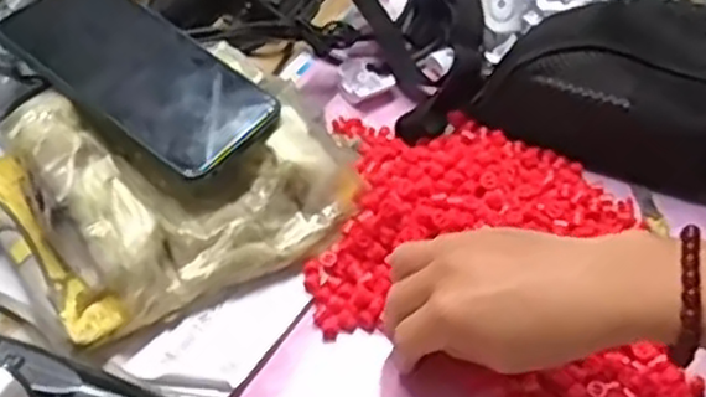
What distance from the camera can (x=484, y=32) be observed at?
0.64 meters

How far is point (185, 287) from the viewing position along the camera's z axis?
1.536 ft

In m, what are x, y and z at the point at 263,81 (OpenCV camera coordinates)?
(-0.054, -0.070, 0.537)

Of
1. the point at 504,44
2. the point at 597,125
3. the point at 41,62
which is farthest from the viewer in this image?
the point at 504,44

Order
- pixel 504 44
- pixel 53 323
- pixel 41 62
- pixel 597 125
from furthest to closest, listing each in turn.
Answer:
pixel 504 44 → pixel 597 125 → pixel 41 62 → pixel 53 323

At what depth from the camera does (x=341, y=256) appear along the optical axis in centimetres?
50.3

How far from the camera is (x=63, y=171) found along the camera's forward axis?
0.47 m

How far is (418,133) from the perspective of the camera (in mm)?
572

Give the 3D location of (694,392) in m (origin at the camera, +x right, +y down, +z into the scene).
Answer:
(0.174, 0.099, 0.464)

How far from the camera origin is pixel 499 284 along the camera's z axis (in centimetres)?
39.5

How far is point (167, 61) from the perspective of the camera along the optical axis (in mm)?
526

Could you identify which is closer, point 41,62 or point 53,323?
point 53,323

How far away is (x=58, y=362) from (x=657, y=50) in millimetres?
400

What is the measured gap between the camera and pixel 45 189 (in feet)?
1.53

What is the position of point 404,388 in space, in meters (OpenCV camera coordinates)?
(0.026, 0.097, 0.461)

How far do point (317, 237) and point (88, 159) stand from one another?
0.13 m

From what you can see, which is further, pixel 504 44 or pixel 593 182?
pixel 504 44

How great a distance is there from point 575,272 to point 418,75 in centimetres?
27.3

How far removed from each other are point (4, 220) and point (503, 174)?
288mm

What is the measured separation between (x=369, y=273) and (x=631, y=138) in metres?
0.19

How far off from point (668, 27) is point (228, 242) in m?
0.32

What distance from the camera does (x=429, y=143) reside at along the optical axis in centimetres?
56.4
